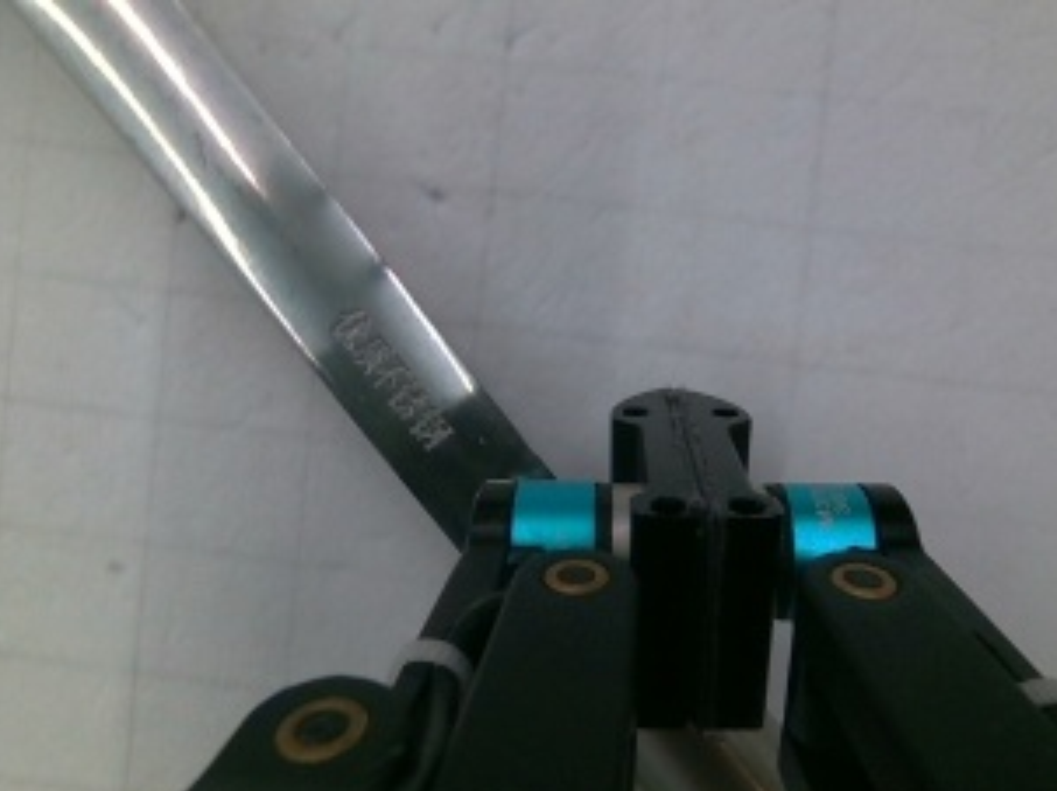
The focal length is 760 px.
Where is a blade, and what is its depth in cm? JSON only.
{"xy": [138, 54], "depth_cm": 11.3}
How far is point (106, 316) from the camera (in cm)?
11.5
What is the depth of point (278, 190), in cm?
11.2
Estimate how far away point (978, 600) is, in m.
0.113
